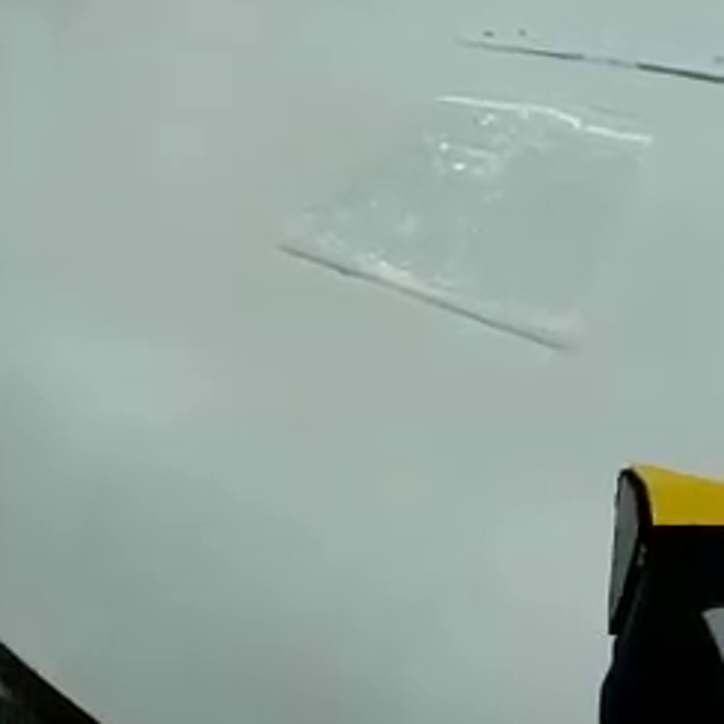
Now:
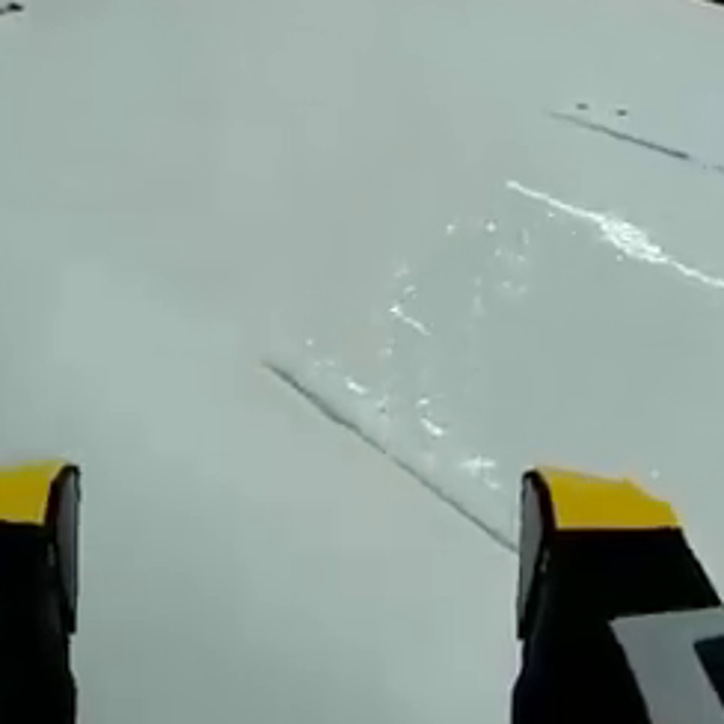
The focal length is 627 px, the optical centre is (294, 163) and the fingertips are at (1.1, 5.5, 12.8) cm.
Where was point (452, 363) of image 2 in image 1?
[423, 221]
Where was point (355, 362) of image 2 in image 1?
[348, 232]
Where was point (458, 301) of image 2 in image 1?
[415, 182]
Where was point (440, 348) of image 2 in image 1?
[410, 213]
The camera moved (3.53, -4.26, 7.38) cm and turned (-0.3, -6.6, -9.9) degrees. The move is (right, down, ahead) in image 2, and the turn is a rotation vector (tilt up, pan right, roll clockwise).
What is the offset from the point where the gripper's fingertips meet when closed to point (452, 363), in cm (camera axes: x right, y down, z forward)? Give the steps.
In image 1: (423, 221)
Lens distortion: too large to triangulate
Depth by eye ≈ 26.7 cm
Right of the camera ≈ 7.2 cm
Down from the camera ≈ 9.0 cm
From the fingertips = (right, down, depth) − fingertips = (7.2, 9.0, 26.7) − (1.1, 5.5, 12.8) = (6.1, 3.5, 13.9) cm
If I closed now, would that point be between the fingertips? no
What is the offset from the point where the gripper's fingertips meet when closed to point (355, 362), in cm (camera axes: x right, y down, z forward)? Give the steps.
In image 1: (348, 232)
Lens distortion: small
With the camera's turn undone = (348, 232) rotated by (0.3, 6.6, 9.9) degrees = (409, 244)
Parallax in y = 244 − 362 = -118 px
Pixels from centre = 244 − 163 = 81 px
Depth = (focal length × move down − pixels from centre × move ahead) ÷ parallax = (627 × (-4.26) − 81 × 7.38) ÷ (-118) = (-2671.02 − 597.78) ÷ (-118) = -3268.8 ÷ (-118) = 27.7 cm
Right of the camera ≈ 2.8 cm
Down from the camera ≈ 9.1 cm
From the fingertips = (right, down, depth) − fingertips = (2.8, 9.1, 27.7) − (1.1, 5.5, 12.8) = (1.7, 3.6, 14.9) cm
If I closed now, would that point be between the fingertips? no
